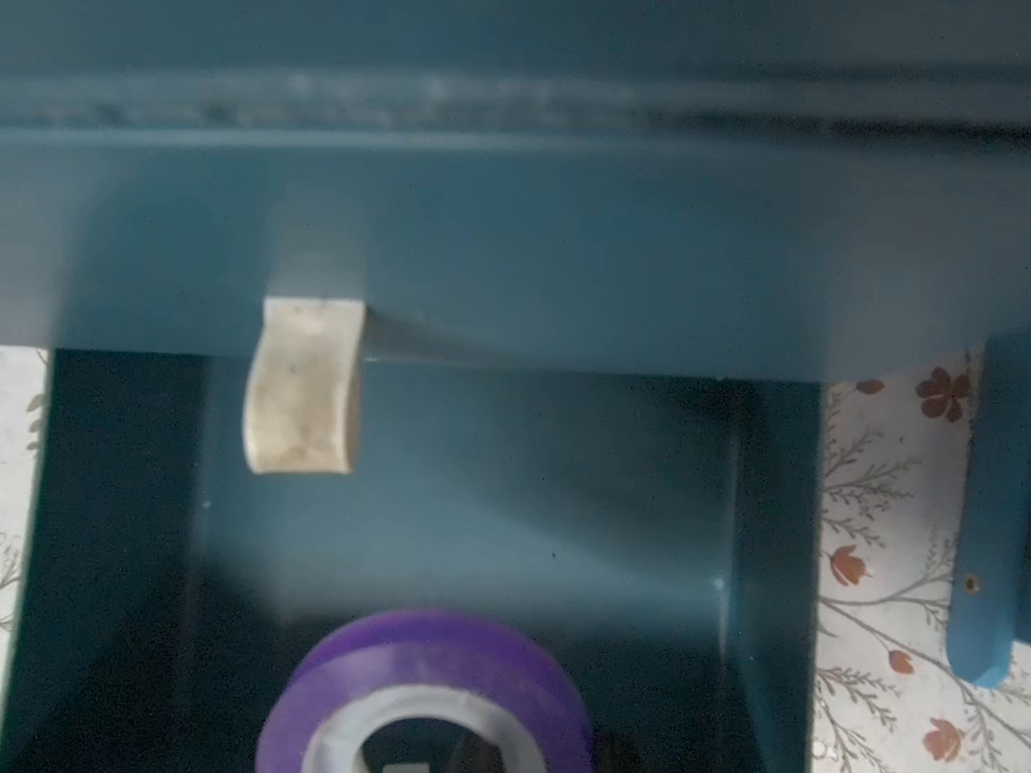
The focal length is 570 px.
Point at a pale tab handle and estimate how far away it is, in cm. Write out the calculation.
Location: (300, 420)
Edges: (248, 383), (358, 390)
Size in pixels = √((358 − 248)² + (390 − 383)²) = 110 px
Real size ≈ 1.5 cm
Distance from the camera = focal length × real size / size in pixels = 570 × 1.5 / 110 = 7.8 cm
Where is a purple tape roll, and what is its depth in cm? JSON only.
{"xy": [402, 664], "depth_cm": 9.1}
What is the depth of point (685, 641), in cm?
18.2
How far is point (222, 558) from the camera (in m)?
0.194
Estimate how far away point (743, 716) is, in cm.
16.3
